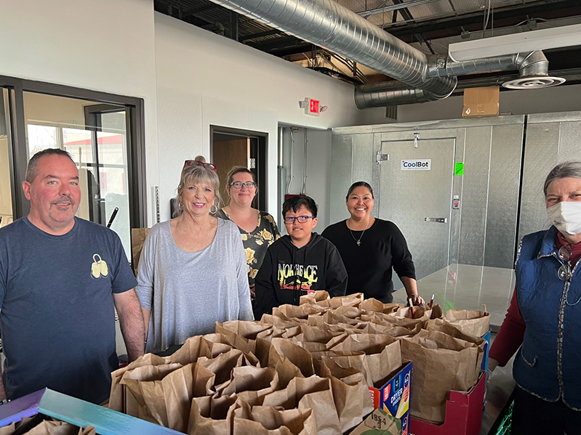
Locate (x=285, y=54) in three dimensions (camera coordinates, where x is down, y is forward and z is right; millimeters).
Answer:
(-2286, 5824, -73)

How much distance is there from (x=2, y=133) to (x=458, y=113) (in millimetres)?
5691

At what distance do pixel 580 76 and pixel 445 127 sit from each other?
5.90ft

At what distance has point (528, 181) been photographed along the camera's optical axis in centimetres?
478

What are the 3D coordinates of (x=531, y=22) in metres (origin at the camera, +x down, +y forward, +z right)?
(-2.06, 4.43, 2.54)

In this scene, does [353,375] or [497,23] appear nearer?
[353,375]

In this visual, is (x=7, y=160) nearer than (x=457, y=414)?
No

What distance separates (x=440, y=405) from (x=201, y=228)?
1161mm

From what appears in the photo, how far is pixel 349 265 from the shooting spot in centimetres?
263

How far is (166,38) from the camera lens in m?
3.62

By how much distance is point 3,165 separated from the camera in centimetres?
291

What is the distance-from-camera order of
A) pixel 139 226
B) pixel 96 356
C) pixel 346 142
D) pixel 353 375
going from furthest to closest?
1. pixel 346 142
2. pixel 139 226
3. pixel 96 356
4. pixel 353 375

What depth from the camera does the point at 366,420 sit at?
32.0 inches

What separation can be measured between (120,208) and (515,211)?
427cm

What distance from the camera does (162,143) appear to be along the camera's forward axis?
361 cm

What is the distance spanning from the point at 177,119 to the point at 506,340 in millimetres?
3145

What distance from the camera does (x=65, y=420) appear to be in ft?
2.51

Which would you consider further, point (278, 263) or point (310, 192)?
point (310, 192)

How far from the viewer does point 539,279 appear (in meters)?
1.37

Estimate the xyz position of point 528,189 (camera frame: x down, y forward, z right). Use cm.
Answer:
(-31, 478, 270)

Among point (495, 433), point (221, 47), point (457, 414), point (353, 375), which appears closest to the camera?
point (353, 375)

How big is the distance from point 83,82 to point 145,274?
1.78m

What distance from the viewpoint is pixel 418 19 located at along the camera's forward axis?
4705mm
